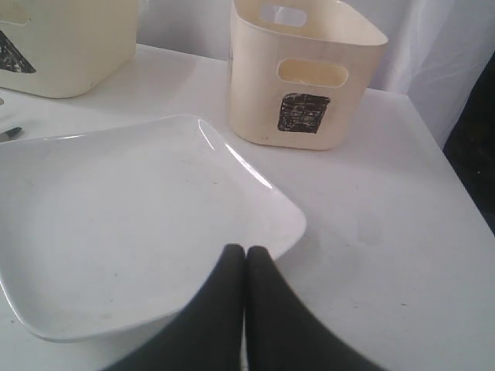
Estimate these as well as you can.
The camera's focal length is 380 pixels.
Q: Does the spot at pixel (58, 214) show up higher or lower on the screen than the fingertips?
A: higher
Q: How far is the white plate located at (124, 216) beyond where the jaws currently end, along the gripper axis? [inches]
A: 8.7
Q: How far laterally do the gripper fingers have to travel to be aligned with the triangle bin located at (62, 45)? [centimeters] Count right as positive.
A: -21.4
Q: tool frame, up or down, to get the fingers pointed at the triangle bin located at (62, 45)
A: up
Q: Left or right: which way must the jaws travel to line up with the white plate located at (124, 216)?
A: left
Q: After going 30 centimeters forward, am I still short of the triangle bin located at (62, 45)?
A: yes
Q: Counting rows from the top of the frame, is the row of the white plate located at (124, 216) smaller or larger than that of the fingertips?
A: smaller
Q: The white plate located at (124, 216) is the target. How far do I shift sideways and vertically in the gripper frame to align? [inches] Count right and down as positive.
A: -4.4, 3.8
